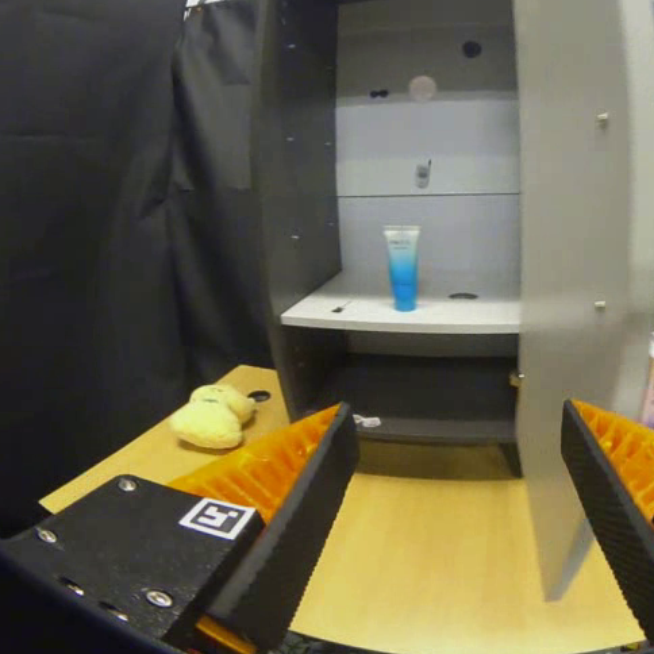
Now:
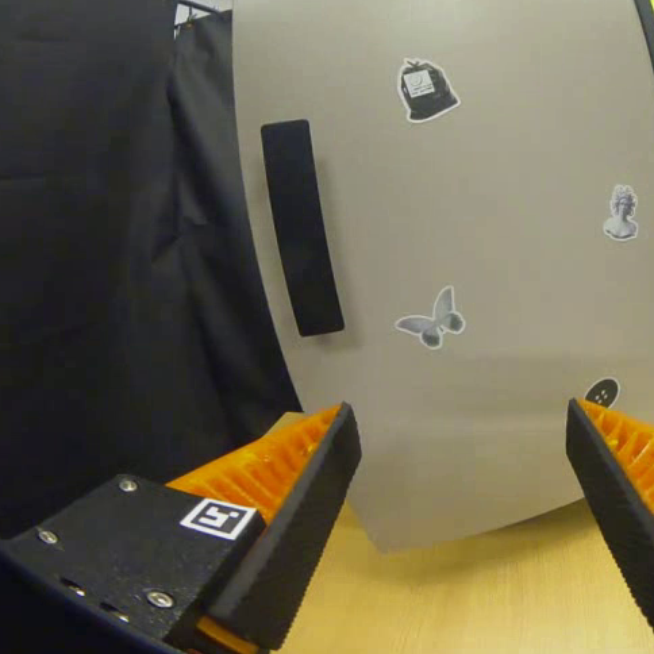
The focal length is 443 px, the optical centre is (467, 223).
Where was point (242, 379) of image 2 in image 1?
[207, 333]
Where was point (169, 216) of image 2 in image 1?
[160, 180]
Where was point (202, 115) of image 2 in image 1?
[200, 91]
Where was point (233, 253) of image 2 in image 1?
[212, 219]
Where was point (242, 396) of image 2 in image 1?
[204, 349]
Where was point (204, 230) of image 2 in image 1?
[190, 196]
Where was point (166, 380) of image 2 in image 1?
[138, 326]
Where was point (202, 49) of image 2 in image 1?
[207, 32]
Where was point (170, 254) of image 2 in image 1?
[157, 215]
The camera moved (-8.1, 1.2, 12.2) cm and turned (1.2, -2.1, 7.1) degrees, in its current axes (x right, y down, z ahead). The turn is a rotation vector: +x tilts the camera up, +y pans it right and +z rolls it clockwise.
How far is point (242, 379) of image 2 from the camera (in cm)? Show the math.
In image 1: (207, 333)
Lens distortion: too large to triangulate
Depth ≈ 92.7 cm
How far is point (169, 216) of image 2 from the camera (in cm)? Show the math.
In image 1: (160, 180)
Lens distortion: too large to triangulate
Depth ≈ 91.6 cm
